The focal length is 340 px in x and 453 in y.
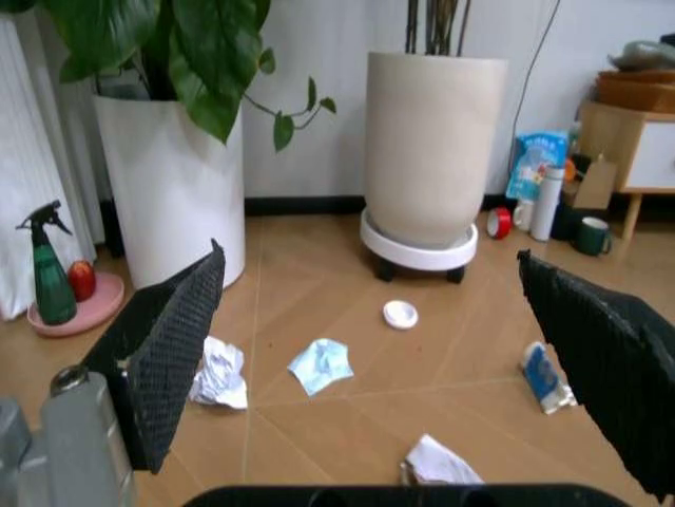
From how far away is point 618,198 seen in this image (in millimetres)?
1598

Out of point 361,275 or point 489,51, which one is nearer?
point 361,275

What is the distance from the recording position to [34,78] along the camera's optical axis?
0.818m

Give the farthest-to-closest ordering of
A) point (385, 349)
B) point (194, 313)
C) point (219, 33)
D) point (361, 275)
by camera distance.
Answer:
point (361, 275), point (385, 349), point (219, 33), point (194, 313)

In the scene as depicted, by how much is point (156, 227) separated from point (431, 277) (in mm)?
827

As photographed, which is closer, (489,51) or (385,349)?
(385,349)

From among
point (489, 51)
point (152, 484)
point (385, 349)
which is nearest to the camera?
point (152, 484)

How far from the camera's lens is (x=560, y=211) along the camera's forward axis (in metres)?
1.358

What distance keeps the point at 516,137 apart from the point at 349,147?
0.744 m

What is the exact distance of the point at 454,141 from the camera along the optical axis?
91.0 centimetres

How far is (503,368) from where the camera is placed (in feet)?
2.697

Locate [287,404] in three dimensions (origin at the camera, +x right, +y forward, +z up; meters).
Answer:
(-0.098, 0.720, -0.232)

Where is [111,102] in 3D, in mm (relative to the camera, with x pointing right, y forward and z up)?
(-524, 796, 272)

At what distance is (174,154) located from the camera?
2.734 ft

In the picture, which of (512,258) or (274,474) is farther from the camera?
(512,258)

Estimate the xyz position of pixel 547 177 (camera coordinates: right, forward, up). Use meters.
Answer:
(0.828, 1.307, 0.230)

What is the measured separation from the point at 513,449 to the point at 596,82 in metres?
1.411

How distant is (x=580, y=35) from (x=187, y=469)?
1795mm

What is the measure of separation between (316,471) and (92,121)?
116.8cm

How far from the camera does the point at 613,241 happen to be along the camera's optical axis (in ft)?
4.574

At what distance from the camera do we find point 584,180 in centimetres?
130.2

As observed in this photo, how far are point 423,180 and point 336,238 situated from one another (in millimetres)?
453

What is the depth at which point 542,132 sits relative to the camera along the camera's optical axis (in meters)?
1.509
